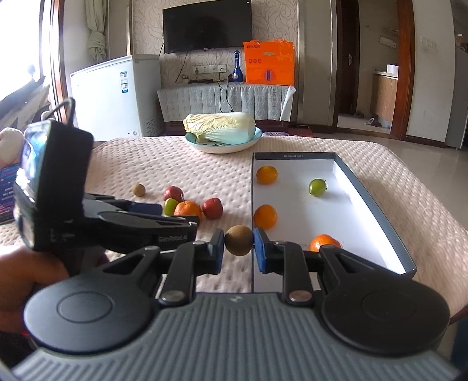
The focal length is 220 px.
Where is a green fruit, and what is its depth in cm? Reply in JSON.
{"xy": [317, 187], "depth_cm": 33.8}
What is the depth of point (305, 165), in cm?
42.1
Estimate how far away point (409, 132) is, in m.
2.008
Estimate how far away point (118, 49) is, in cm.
193.2
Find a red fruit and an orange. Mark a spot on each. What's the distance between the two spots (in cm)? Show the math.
Red fruit: pixel (212, 208), depth ~ 30.4 cm
Orange: pixel (265, 217), depth ~ 27.8 cm
Gap across the image ~ 7.3 cm
Depth gap = 30.4 - 27.8 = 2.6 cm
Straight-line distance = sqrt(gap across the image**2 + depth gap**2) = sqrt(7.3**2 + 2.6**2) = 7.7 cm
